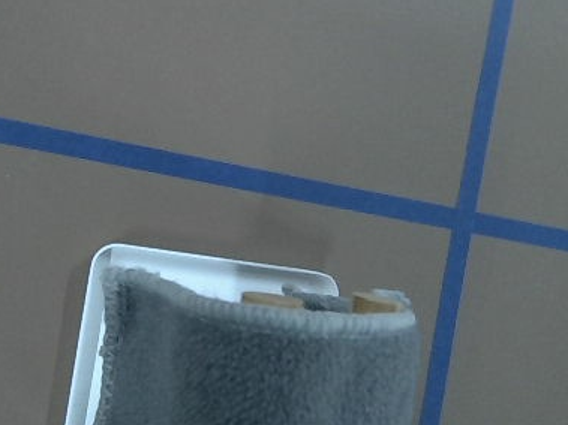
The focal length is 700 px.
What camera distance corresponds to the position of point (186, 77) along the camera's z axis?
289mm

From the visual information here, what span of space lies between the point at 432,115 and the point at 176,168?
0.393 feet

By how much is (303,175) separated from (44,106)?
11.2cm

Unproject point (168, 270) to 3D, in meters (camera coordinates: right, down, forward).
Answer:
(-0.048, 0.024, 0.286)

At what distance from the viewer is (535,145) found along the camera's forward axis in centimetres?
34.0

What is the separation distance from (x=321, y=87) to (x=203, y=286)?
0.330 ft

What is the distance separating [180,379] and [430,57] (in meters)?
0.21

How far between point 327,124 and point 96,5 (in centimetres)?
10.9

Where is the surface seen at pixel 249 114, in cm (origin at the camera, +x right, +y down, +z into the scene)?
(-1.5, -4.2, 29.7)

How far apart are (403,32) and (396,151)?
54 millimetres

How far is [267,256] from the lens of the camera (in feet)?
0.99

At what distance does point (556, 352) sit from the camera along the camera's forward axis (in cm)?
34.7

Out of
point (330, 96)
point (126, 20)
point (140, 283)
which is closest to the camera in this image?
point (140, 283)

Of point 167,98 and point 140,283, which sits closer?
point 140,283

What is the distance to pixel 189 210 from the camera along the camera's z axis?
29.0 cm

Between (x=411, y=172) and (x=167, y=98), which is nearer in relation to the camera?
(x=167, y=98)

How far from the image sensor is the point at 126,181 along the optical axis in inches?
11.11

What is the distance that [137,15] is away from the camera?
0.925 ft

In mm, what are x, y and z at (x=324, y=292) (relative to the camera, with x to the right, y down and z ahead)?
(17, 35, 306)

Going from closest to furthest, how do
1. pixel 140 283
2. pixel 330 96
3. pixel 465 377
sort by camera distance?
pixel 140 283
pixel 330 96
pixel 465 377

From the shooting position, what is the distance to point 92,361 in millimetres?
276

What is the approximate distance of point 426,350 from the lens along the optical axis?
32.6cm

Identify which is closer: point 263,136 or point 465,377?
point 263,136
